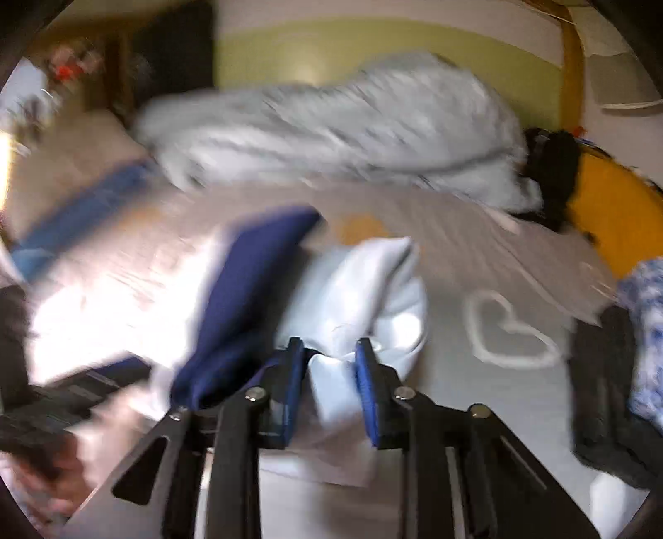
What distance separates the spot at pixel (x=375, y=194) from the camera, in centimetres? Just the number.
52.2
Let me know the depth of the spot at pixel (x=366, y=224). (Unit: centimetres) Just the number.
42.9
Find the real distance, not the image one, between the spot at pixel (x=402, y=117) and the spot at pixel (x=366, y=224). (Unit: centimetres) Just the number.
30.1
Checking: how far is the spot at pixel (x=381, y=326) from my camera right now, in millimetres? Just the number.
138
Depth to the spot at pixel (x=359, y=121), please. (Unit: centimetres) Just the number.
54.0
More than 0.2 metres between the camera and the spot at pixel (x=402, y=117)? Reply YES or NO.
YES
